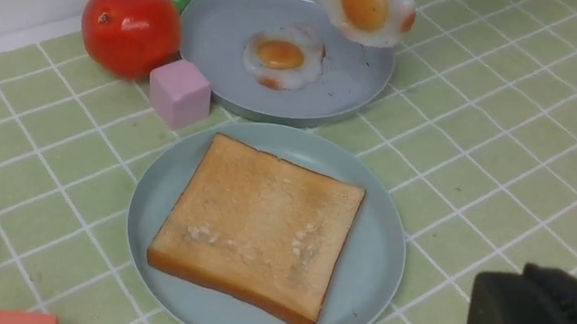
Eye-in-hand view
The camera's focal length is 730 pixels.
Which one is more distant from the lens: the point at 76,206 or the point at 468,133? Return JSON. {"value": "point at 468,133"}
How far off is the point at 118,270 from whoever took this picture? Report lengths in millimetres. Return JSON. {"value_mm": 478}
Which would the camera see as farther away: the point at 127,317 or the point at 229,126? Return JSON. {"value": "point at 229,126"}
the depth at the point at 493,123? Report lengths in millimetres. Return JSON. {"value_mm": 651}
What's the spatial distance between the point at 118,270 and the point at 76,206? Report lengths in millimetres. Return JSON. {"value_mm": 63}
